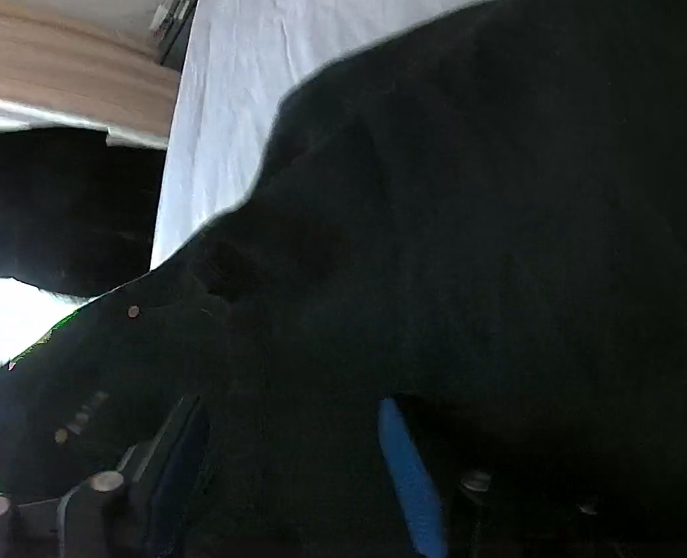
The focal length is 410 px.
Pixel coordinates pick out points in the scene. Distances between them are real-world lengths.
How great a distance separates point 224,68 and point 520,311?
0.501 m

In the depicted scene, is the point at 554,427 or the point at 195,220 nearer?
the point at 554,427

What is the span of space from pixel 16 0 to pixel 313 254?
224.7 centimetres

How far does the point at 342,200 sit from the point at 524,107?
7.5 centimetres

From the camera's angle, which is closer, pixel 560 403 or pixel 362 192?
pixel 560 403

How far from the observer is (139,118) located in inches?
57.25

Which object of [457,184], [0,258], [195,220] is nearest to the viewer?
[457,184]

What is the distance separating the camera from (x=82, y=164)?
0.982 metres

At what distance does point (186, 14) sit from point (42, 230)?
106.3 centimetres

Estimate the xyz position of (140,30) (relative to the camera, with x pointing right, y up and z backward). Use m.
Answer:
(-0.968, 1.260, -1.589)

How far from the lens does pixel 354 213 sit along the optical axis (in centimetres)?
15.0

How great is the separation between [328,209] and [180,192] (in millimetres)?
405

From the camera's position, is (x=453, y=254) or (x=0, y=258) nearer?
(x=453, y=254)

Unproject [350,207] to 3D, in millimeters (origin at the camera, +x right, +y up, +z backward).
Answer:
(3, 27, -151)

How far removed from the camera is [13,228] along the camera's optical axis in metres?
0.860

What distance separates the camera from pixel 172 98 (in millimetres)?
1572

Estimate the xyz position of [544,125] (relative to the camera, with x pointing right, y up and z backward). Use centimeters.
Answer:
(5.8, 4.3, -10.1)

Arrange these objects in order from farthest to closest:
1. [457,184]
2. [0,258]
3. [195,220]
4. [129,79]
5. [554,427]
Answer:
[129,79], [0,258], [195,220], [457,184], [554,427]

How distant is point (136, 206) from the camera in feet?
3.462

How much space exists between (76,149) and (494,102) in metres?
1.257

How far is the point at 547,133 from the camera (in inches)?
3.96

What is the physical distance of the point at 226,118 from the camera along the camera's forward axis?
16.07 inches

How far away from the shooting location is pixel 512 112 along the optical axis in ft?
0.359
